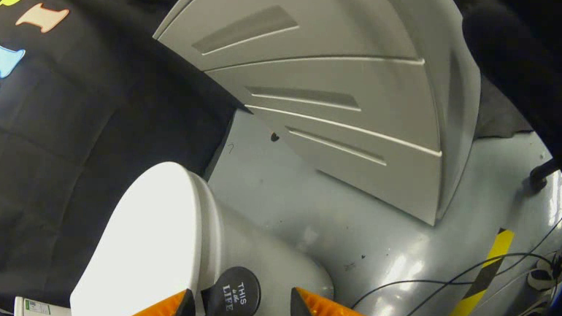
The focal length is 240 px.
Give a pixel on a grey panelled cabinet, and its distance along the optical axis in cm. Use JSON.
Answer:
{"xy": [326, 66], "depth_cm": 20.5}

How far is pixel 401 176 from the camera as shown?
1.033 feet

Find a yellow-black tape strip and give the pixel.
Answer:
[483, 278]

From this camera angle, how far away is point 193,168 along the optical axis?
3.591ft

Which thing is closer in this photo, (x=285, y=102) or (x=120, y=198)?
(x=285, y=102)

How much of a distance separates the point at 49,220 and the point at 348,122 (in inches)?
42.16

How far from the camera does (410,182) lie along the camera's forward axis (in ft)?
1.019

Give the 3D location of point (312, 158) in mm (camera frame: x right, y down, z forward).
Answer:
(71, -1, 545)

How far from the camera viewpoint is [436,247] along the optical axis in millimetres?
366

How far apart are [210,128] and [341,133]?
946mm

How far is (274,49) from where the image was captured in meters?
0.222

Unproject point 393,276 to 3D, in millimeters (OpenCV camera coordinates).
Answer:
(239, 257, 389)

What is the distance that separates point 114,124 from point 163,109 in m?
0.232

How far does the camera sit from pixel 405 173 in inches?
11.70

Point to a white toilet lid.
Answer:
(144, 242)

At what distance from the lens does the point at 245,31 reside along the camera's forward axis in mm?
212

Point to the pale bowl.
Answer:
(274, 278)

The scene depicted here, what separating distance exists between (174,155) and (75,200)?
0.505m

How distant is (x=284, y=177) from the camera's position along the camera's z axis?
0.739 meters

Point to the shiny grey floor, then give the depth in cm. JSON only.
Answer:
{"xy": [392, 242], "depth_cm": 44.1}

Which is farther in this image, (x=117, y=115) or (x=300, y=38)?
(x=117, y=115)

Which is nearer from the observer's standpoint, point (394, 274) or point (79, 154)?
point (394, 274)
